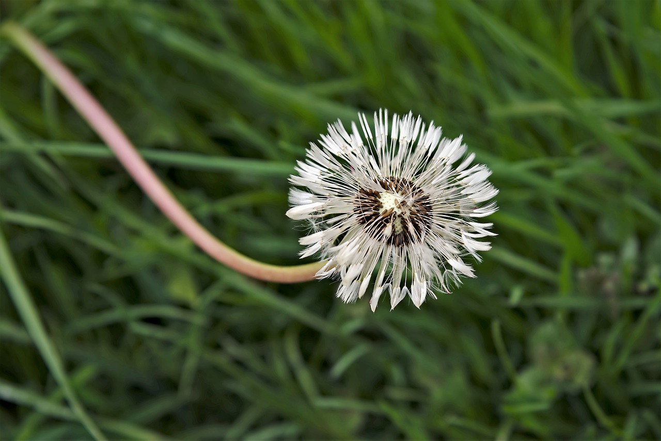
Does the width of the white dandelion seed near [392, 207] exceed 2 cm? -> Yes
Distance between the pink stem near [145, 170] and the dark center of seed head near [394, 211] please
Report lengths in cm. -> 8 cm
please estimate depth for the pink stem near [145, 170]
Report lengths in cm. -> 22 cm
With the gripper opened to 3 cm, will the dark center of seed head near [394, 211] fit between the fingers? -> Yes
